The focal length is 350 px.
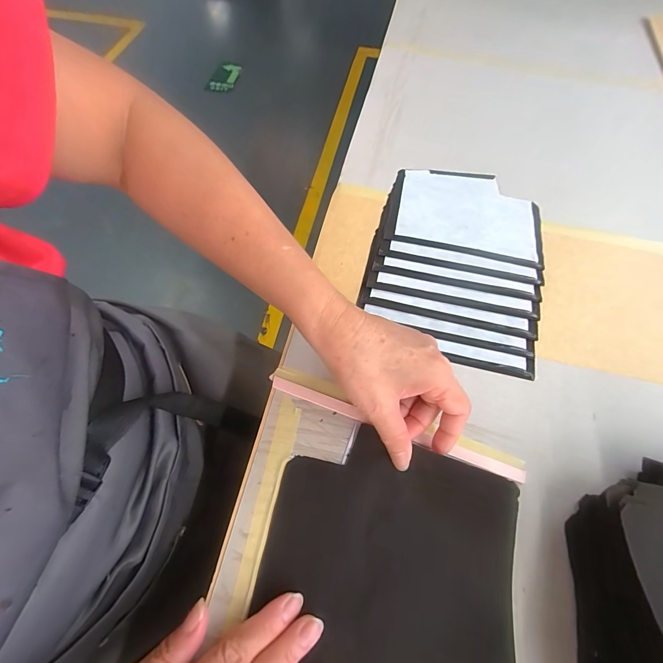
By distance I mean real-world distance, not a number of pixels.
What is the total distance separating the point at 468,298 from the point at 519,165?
492 millimetres

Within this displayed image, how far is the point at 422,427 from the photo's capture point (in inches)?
10.97

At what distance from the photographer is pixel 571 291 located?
1.171 feet

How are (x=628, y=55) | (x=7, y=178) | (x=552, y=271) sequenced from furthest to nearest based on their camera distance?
(x=628, y=55) > (x=552, y=271) > (x=7, y=178)

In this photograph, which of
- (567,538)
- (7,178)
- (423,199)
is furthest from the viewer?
(423,199)

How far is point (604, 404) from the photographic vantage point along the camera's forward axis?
303mm

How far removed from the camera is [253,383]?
411 millimetres

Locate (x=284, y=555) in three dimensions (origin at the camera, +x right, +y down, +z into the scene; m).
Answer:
(-0.033, 0.157, 0.246)

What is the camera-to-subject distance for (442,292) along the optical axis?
353 millimetres

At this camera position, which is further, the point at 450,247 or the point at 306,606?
the point at 450,247

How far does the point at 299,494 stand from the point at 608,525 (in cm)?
21.1

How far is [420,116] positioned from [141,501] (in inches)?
29.16

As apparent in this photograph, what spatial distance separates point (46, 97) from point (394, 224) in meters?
0.302

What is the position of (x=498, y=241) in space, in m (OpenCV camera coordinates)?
(0.182, -0.098, 0.380)

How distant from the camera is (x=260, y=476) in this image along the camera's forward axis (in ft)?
0.895

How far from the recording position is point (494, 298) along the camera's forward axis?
0.350 meters

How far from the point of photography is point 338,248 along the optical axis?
0.384m

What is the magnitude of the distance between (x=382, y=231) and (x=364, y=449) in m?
0.233

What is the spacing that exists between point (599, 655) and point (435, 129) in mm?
755

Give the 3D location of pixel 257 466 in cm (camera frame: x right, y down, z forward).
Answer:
(-5.8, 10.7, 27.6)

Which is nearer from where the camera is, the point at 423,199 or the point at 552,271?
the point at 552,271

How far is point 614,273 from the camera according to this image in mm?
367

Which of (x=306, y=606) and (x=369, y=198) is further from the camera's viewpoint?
(x=369, y=198)
